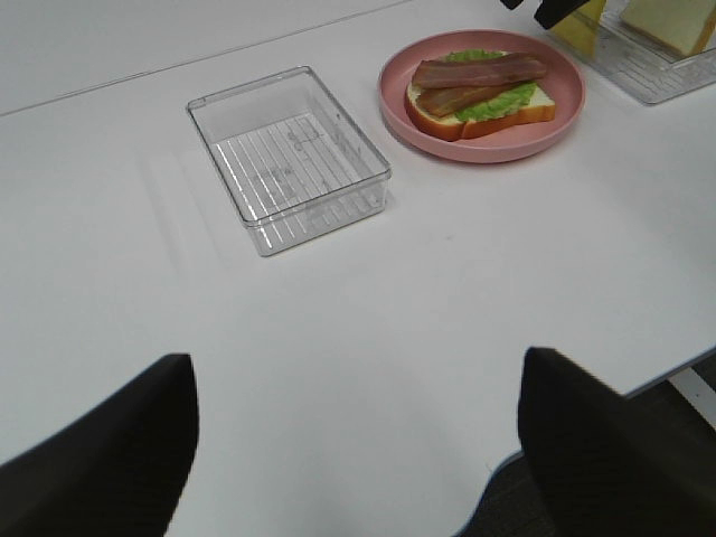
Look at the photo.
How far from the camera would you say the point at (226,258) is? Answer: 18.6 in
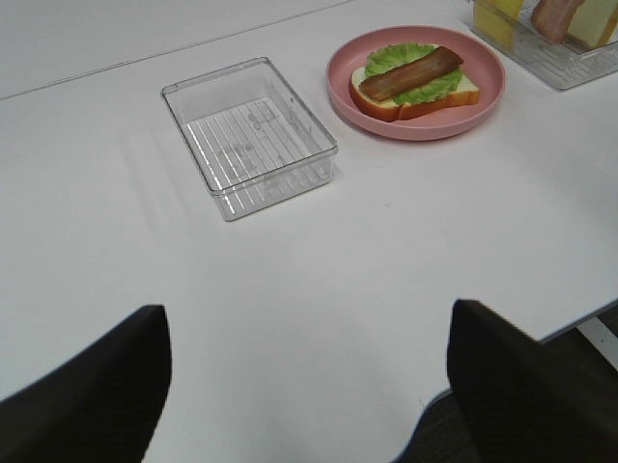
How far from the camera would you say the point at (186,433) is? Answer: 13.5 in
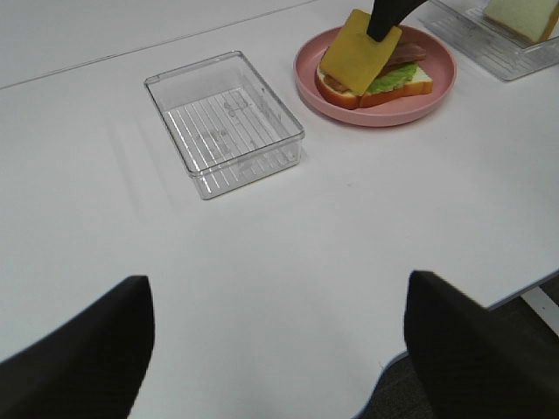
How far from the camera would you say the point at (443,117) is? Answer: 21.1 in
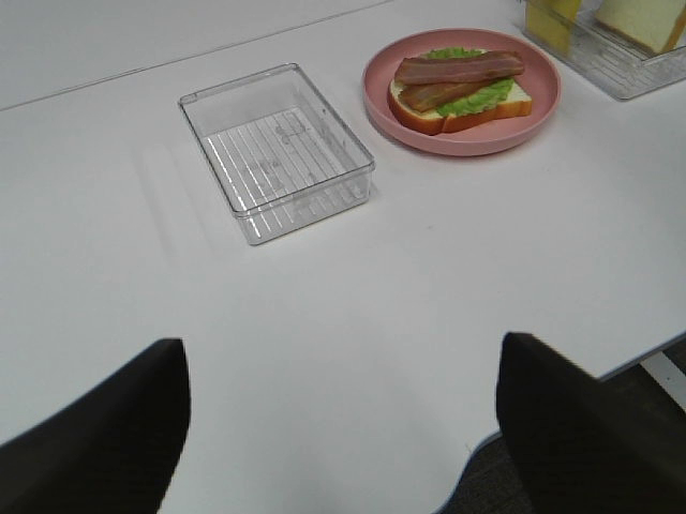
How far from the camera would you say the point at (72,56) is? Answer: 27.6 in
